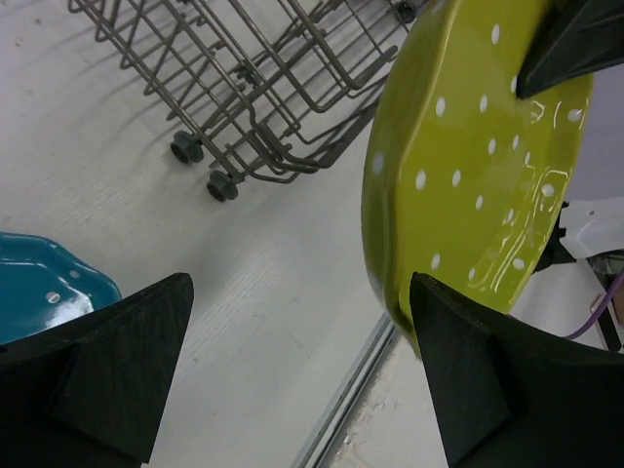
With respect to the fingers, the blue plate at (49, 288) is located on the left.
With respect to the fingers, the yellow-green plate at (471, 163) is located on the right.
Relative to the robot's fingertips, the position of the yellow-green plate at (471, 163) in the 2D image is higher.
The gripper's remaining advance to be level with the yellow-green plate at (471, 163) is 2.6 inches.
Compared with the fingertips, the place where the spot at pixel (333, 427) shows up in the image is lower.
